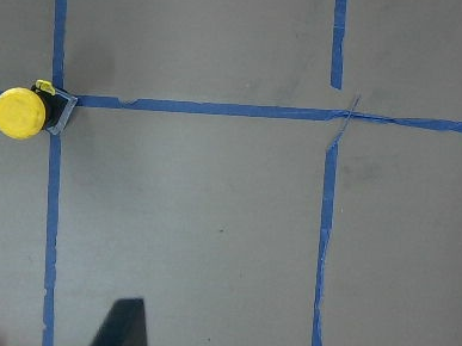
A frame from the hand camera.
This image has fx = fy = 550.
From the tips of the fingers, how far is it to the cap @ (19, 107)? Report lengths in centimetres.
The separation between the fingertips and the cap @ (19, 107) measures 32.6 centimetres.
